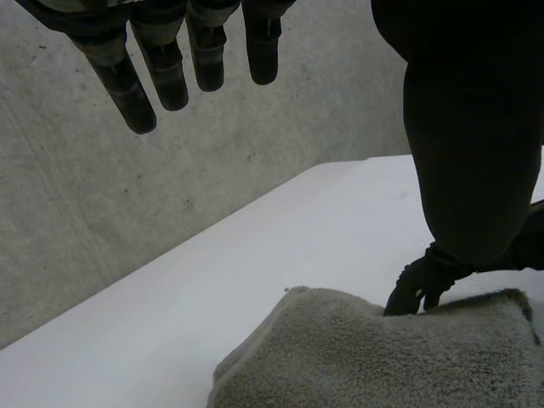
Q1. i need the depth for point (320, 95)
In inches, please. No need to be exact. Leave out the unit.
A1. 40

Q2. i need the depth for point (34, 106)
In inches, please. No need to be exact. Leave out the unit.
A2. 22

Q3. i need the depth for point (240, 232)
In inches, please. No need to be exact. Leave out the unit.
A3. 27

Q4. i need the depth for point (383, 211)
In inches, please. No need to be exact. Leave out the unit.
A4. 22

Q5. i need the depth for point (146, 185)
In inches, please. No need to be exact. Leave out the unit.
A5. 27

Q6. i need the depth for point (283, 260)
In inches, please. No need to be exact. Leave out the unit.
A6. 20

